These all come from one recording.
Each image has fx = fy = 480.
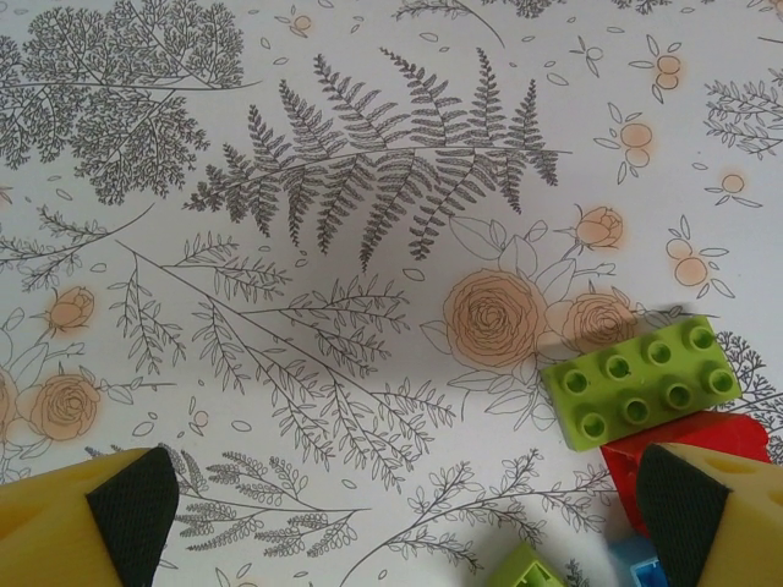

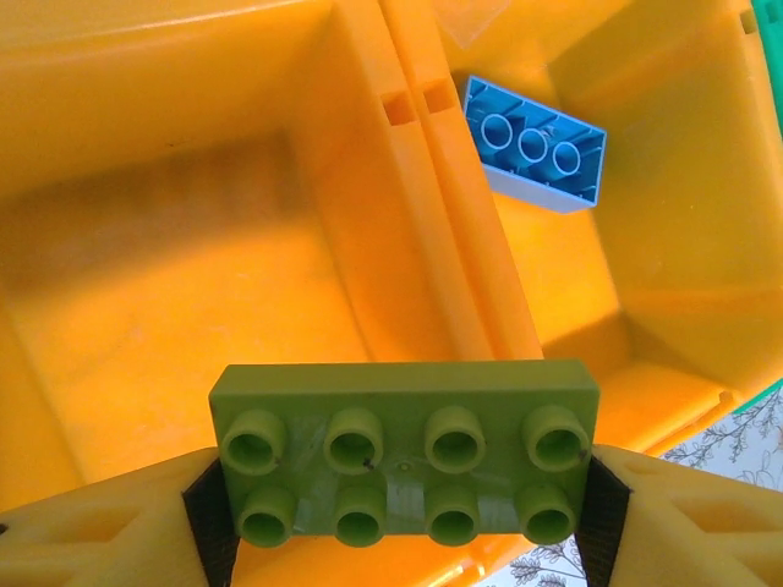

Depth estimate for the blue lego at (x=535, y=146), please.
About 0.181 meters
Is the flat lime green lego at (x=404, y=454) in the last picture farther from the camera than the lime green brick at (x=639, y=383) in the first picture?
No
